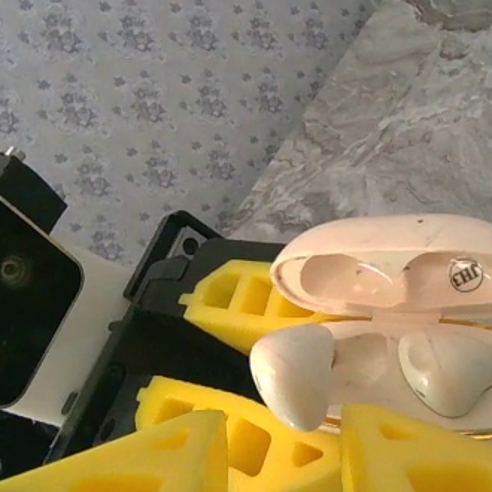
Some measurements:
gripper tip distance to the earbud seen at [449, 370] (m) ... 0.04
gap fingertips the cream charging case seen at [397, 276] (m) ... 0.04
